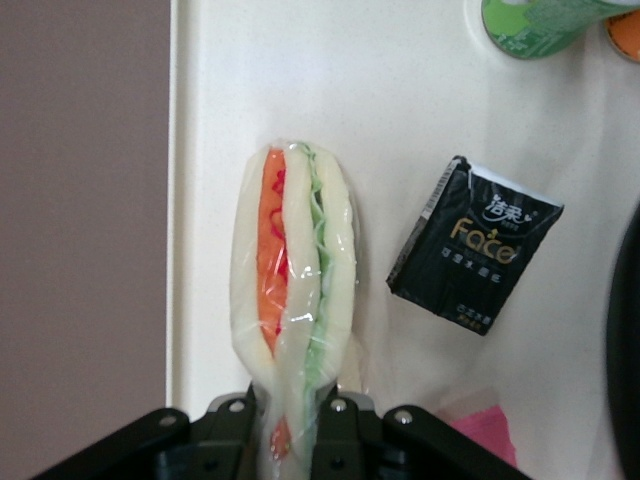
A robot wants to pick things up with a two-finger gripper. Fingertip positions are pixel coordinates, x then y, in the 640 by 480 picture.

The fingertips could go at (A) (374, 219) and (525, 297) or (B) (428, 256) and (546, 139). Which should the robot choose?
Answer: A

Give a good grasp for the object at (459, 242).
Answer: [[415, 312], [492, 158]]

